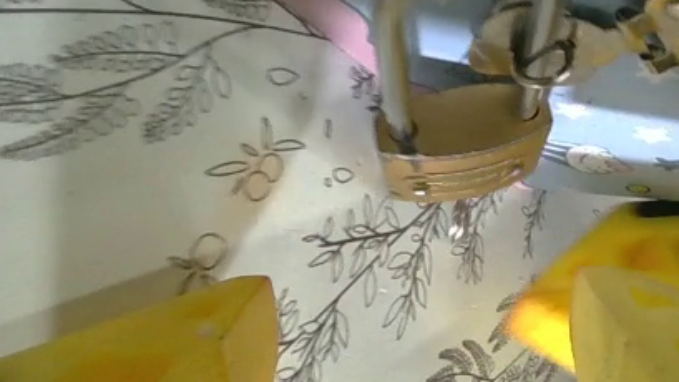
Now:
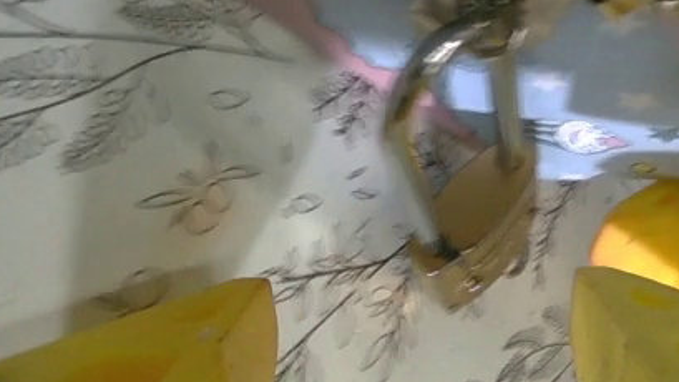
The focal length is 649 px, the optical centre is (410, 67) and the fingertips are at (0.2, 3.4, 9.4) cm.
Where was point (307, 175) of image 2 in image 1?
[345, 148]
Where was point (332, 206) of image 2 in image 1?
[364, 178]
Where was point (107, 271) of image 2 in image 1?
[179, 234]
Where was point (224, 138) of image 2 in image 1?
[277, 113]
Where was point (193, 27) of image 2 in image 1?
[256, 6]
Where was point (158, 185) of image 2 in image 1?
[222, 155]
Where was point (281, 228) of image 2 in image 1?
[322, 197]
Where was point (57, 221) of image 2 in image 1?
[139, 187]
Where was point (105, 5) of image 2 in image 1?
out of view
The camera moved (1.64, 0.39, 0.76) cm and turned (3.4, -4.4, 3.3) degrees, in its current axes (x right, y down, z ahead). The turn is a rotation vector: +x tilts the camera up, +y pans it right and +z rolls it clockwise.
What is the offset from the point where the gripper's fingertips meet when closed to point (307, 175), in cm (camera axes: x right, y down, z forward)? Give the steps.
In image 1: (345, 148)
Lens distortion: small
Without the rotation = (345, 148) rotated by (-3.4, 4.4, -3.3) degrees = (401, 189)
Disparity in x = 401 - 307 = 94 px
Pixels from centre = 401 - 410 = -9 px
Depth = (focal length × move right - pixels from centre × move ahead) / disparity = (649 × 1.64 - (-9) × 0.76) / 94 = (1064.36 - (-6.84)) / 94 = 1071.2 / 94 = 11.4 cm
Right of the camera = (x - centre x) × depth / focal length = (307 - 410) × 11.4 / 649 = -1.8 cm
Down from the camera = (y - centre y) × depth / focal length = (175 - 67) × 11.4 / 649 = 1.9 cm
From the fingertips = (right, down, depth) - fingertips = (-1.8, 1.9, 11.4) - (0.2, 3.4, 9.4) = (-2.0, -1.5, 2.0) cm
Is that point where the fingertips would close? no
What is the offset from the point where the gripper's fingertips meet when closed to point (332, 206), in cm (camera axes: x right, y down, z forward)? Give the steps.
In image 1: (364, 178)
Lens distortion: small
Without the rotation = (364, 178) rotated by (-3.4, 4.4, -3.3) degrees = (421, 219)
Disparity in x = 421 - 332 = 89 px
Pixels from centre = 421 - 410 = 11 px
Depth = (focal length × move right - pixels from centre × move ahead) / disparity = (649 × 1.64 - 11 × 0.76) / 89 = (1064.36 - 8.36) / 89 = 1056 / 89 = 11.9 cm
Right of the camera = (x - centre x) × depth / focal length = (332 - 410) × 11.9 / 649 = -1.4 cm
Down from the camera = (y - centre y) × depth / focal length = (206 - 67) × 11.9 / 649 = 2.5 cm
From the fingertips = (right, down, depth) - fingertips = (-1.4, 2.5, 11.9) - (0.2, 3.4, 9.4) = (-1.6, -0.9, 2.5) cm
Is that point where the fingertips would close? no
